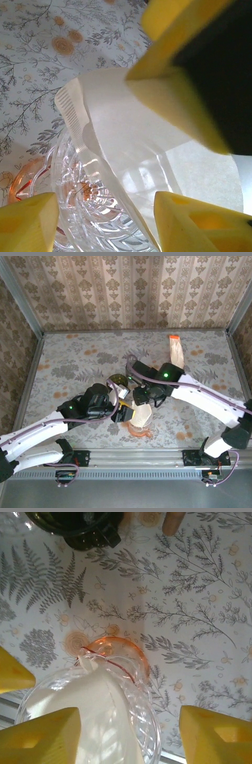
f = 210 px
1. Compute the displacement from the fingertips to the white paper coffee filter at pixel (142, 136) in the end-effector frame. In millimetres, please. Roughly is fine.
right 26, up 4 and forward 55
